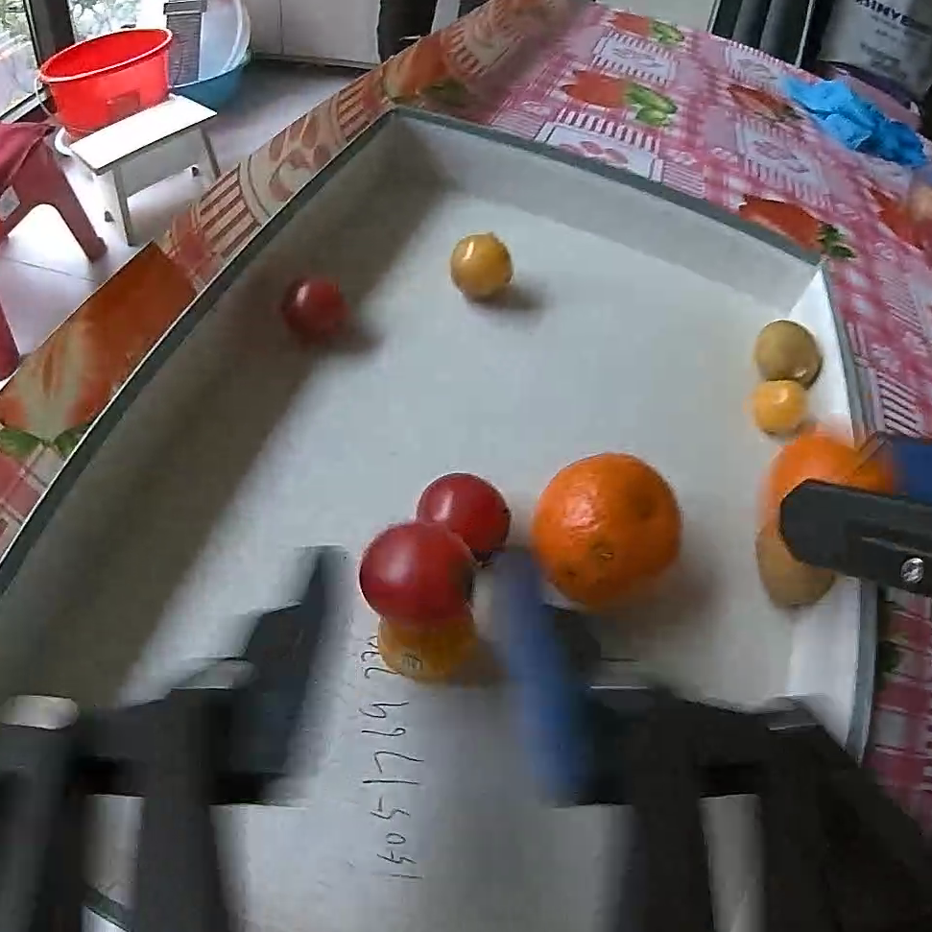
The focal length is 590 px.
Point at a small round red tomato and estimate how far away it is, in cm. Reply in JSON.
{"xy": [466, 506], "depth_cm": 14.3}
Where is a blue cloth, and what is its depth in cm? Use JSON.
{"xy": [835, 107], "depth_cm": 40.6}
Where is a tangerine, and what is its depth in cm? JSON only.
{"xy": [606, 518], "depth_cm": 13.1}
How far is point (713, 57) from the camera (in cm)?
49.1
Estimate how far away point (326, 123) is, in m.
0.250
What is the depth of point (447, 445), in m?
0.181
